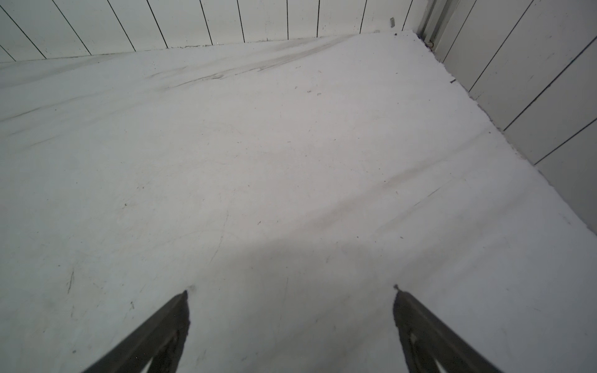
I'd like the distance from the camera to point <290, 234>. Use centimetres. 16.1 centimetres
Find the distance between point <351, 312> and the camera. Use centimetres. 13.3 centimetres
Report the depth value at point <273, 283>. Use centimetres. 14.3 centimetres
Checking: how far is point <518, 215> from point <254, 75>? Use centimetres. 31.3 centimetres
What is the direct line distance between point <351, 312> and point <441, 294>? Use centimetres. 6.1 centimetres
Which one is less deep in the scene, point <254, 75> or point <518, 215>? point <518, 215>
